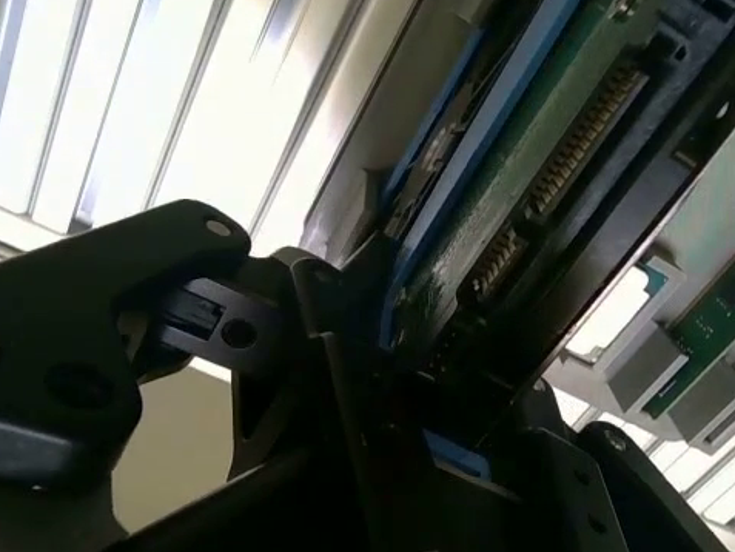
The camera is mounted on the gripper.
1. What's the depth of pixel <43, 484> in this frame? Report lengths in millimetres. Digits only.
65
2. Depth estimate for pixel <700, 202>, please. Report lengths in millimetres. Digits only.
227
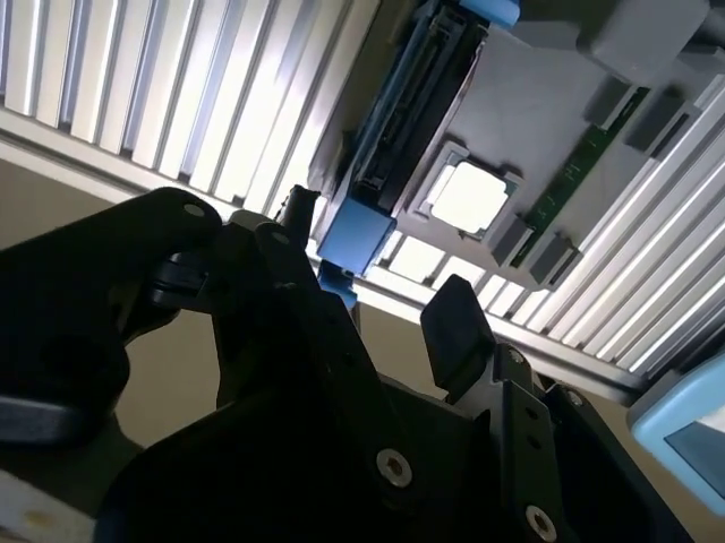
3. What's the depth of pixel <237, 251> in this frame? Report lengths in millimetres. Digits only.
106
4. Depth estimate for pixel <553, 301>, please. Report lengths in millimetres. Digits only.
376
